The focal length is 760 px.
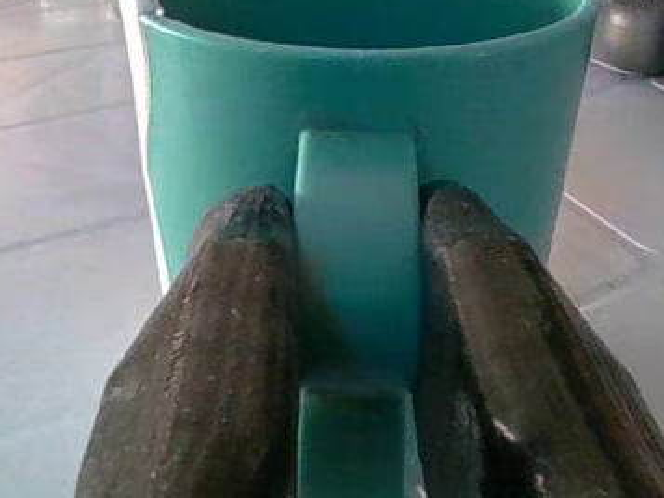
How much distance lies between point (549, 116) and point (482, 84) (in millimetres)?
18

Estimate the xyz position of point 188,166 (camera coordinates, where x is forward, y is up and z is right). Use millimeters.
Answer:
(113, 13, -22)

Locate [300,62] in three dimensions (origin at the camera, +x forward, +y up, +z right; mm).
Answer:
(94, 24, -4)

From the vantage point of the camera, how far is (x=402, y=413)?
0.088 metres

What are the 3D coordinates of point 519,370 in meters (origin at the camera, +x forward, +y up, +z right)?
(0.064, -0.010, 0.016)

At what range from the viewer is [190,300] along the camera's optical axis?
0.230 feet

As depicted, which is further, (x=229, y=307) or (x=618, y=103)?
(x=618, y=103)

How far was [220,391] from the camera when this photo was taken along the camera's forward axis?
0.062 meters

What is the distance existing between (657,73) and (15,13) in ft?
1.328

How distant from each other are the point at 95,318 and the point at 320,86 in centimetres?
12.0

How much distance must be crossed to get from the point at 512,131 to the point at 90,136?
0.232 m

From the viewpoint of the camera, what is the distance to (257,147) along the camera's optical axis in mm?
103

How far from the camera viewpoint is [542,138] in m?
0.110

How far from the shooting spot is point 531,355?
0.213 ft

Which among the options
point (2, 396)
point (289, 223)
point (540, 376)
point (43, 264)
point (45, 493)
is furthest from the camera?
point (43, 264)

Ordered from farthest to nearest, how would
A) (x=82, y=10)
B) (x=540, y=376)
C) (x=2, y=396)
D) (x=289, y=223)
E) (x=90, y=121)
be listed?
(x=82, y=10) > (x=90, y=121) > (x=2, y=396) > (x=289, y=223) > (x=540, y=376)

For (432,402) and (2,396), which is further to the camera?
(2,396)

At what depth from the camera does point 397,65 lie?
93mm

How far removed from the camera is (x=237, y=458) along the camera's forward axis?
5.8 centimetres

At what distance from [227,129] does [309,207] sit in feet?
0.082

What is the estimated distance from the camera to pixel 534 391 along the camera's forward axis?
6.3 cm

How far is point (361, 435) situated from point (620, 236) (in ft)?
0.544

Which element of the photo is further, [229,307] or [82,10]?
[82,10]
